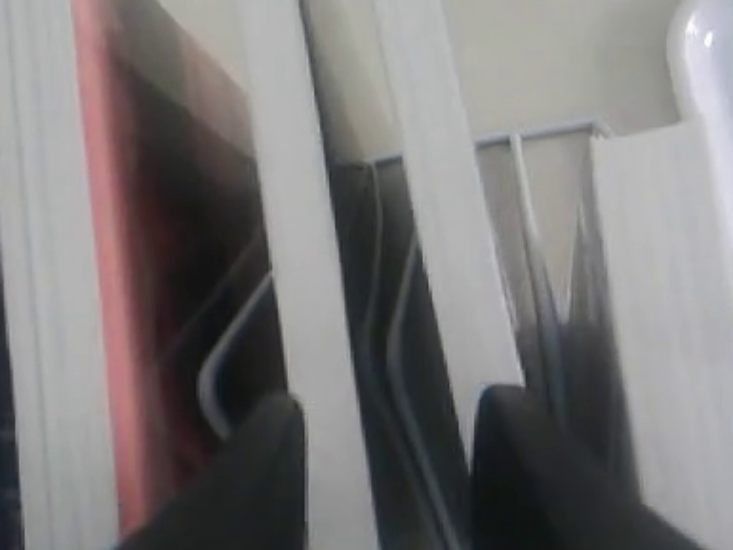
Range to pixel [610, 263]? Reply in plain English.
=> 140 millimetres, roughly.
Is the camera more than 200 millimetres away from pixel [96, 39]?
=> No
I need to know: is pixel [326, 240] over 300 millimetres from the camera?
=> No
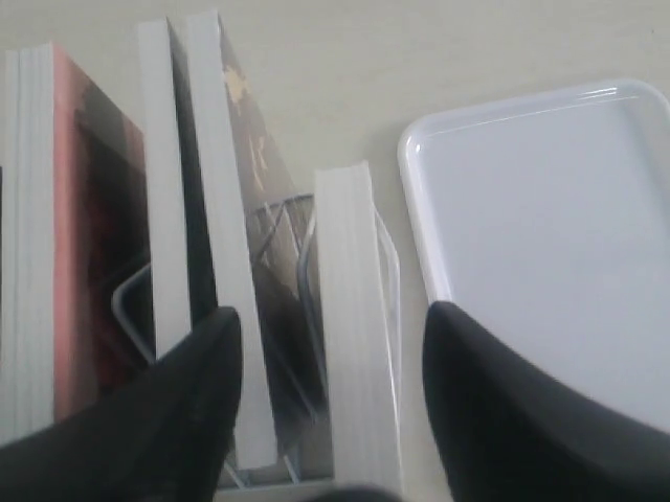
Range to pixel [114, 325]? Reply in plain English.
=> 180 millimetres, roughly.
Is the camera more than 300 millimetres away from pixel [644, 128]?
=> Yes
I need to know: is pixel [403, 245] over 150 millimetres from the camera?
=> Yes
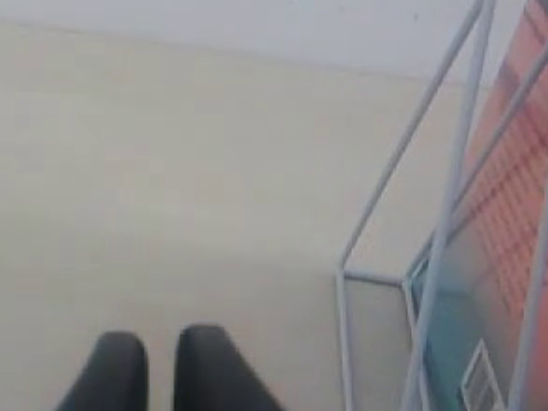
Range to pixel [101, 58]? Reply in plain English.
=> 648 millimetres, roughly.
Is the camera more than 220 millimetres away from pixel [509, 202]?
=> Yes
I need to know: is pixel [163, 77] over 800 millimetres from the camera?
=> No
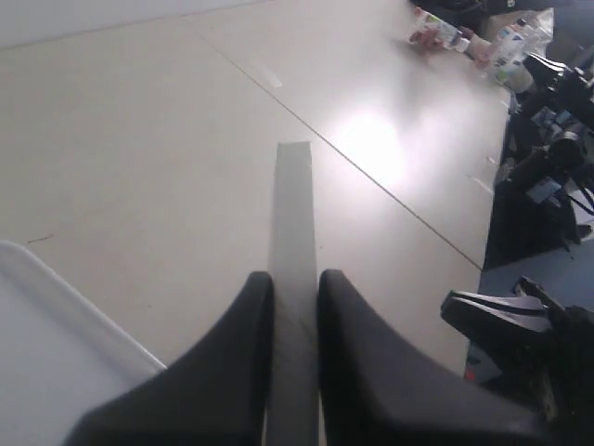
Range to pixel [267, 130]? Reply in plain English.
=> 714 millimetres, roughly.
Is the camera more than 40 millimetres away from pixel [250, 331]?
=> Yes
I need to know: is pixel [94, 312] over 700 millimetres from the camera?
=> No
